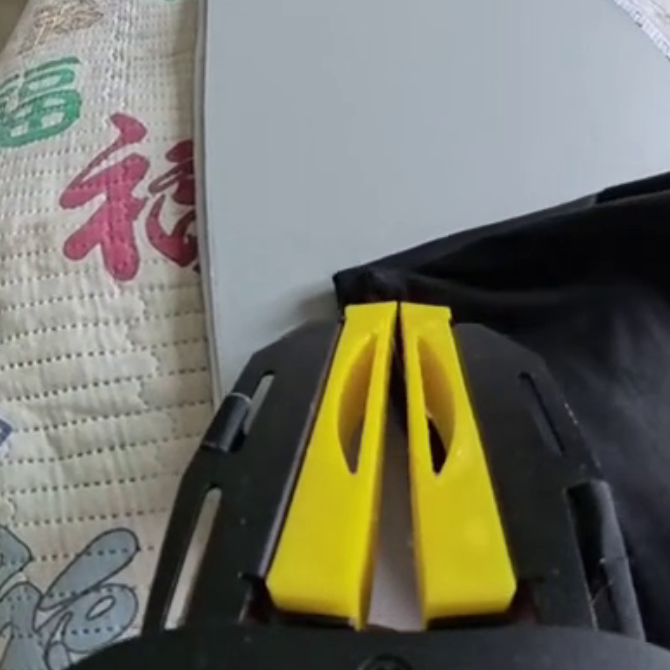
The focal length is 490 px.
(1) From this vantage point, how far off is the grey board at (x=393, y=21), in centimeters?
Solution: 34.5 centimeters or so.
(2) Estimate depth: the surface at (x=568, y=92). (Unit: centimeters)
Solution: That's 34.0 centimeters.
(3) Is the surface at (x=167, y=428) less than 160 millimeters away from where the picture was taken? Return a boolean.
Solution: false
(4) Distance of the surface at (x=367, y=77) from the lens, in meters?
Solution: It's about 0.307 meters away.
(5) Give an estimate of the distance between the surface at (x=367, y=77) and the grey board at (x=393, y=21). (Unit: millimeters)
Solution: Somewhere around 90 millimeters.
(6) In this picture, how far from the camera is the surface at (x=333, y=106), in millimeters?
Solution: I'd say 289 millimeters.
